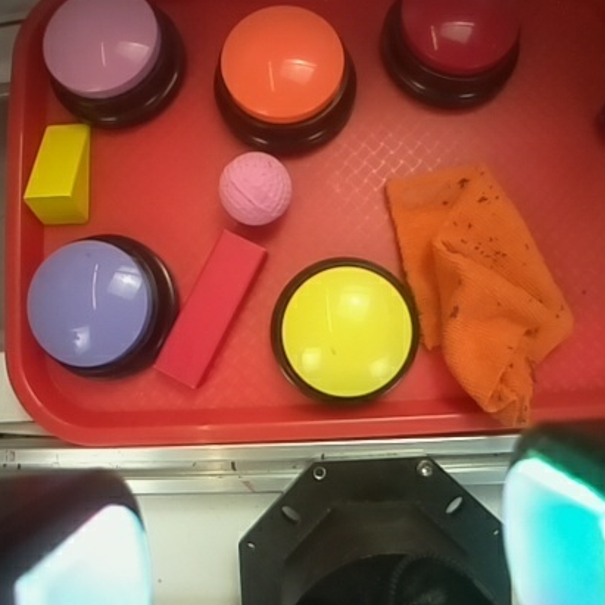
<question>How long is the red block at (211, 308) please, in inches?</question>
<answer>3.5 in</answer>
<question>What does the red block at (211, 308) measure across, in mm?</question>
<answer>27 mm</answer>
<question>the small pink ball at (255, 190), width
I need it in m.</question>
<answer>0.039 m</answer>
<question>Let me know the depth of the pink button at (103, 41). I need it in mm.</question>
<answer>267 mm</answer>
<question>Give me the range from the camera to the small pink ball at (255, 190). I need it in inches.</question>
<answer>10.2 in</answer>
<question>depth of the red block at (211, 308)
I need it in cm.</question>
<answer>27.6 cm</answer>
